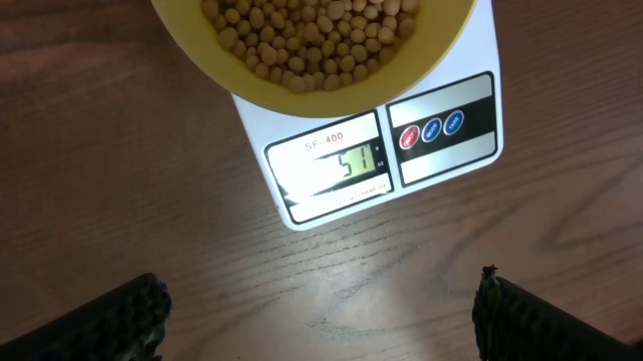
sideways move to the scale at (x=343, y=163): right 12 millimeters
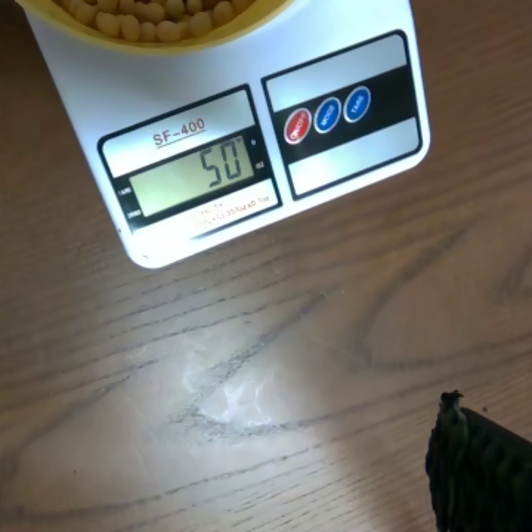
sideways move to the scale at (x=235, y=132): right 13 millimeters
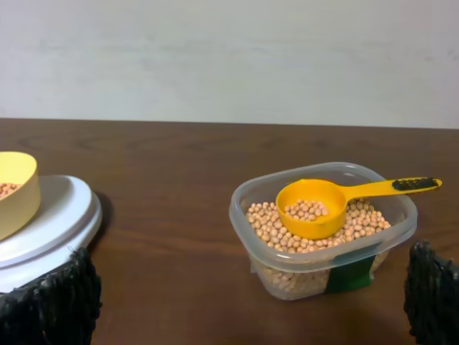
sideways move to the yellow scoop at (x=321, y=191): right 73 millimeters
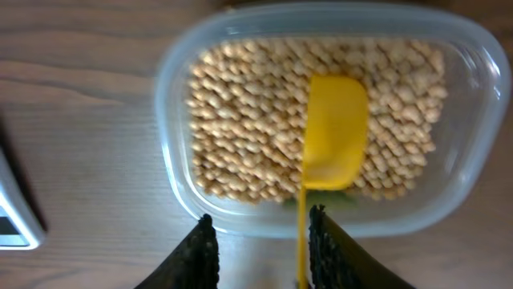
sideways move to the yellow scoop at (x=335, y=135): right 40 millimeters
